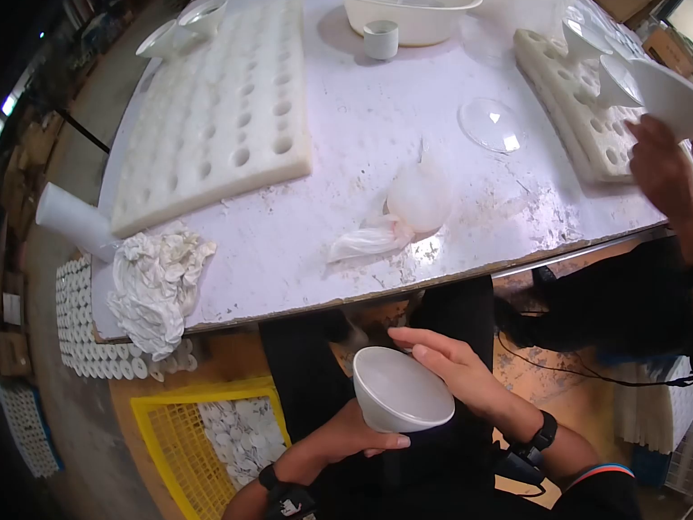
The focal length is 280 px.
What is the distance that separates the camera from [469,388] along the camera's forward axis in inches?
8.86

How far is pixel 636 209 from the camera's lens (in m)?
0.302

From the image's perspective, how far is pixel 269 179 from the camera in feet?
1.102

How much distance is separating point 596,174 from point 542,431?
381 millimetres

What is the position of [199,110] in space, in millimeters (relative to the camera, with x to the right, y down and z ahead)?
(-257, -244, 365)

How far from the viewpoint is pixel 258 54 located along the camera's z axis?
1.264ft

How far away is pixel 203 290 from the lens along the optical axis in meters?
0.341

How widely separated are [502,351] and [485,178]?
0.908 metres

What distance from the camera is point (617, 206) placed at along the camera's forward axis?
30.9 centimetres

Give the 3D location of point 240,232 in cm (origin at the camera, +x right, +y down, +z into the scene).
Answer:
(-14.3, -3.6, 35.2)

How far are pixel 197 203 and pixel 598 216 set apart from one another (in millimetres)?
621

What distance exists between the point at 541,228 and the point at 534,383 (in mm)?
1006

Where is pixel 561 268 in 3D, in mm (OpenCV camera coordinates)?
(1001, 37, 1012)

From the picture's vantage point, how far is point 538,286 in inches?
39.31

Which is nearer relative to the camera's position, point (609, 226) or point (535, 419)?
point (535, 419)

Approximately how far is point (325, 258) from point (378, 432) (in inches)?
8.20

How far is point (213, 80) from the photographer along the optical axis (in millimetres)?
378

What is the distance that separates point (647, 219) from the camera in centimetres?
29.4

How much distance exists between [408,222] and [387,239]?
0.030 m
